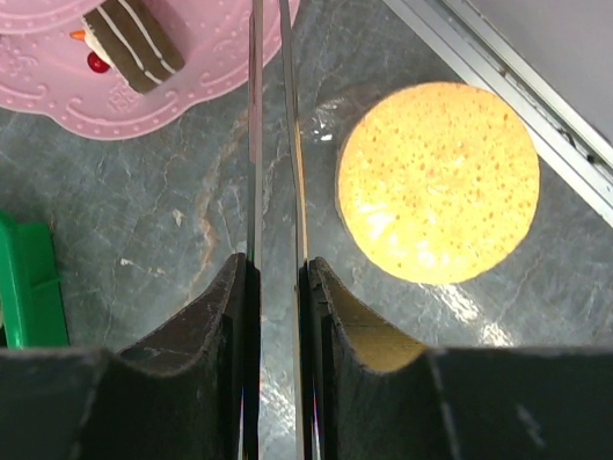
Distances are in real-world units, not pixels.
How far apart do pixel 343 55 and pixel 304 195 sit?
89 mm

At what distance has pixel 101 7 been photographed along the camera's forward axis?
0.25 m

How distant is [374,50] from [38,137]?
0.23 metres

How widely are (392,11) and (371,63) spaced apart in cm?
3.3

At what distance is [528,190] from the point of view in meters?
0.24

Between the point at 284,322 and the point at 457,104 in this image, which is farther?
the point at 284,322

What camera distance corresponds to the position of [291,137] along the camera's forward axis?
0.921 ft

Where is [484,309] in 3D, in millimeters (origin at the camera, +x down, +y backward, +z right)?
(50, -292, 112)

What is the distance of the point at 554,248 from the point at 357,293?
0.406 feet

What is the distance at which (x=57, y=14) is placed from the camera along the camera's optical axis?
0.16 meters

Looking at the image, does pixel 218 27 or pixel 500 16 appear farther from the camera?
pixel 500 16

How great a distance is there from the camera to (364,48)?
0.28 m

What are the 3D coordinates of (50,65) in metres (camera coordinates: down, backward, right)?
(-0.105, -0.276, -0.163)

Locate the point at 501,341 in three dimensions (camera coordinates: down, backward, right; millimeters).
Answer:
(70, -294, 123)

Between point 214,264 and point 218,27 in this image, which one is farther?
point 214,264

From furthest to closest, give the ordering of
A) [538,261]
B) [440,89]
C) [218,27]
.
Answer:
[538,261]
[218,27]
[440,89]

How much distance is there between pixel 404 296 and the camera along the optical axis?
0.29 m

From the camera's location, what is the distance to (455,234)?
0.25 metres

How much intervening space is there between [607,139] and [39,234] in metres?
0.39

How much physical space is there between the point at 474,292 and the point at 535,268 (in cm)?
4.0

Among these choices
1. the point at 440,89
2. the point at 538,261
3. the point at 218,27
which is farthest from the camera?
the point at 538,261

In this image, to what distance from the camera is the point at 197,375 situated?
0.201ft

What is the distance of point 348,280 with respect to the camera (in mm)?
293
